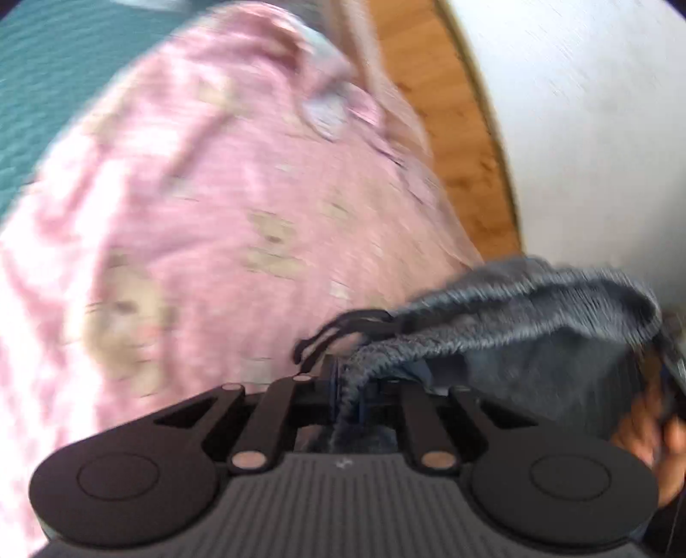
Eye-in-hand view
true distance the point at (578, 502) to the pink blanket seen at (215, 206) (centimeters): 22.0
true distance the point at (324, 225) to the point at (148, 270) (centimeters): 19.0
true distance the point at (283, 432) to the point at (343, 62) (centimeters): 40.2
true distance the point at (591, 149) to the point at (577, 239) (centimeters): 48.2
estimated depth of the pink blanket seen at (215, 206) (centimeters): 18.9
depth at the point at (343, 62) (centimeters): 32.0
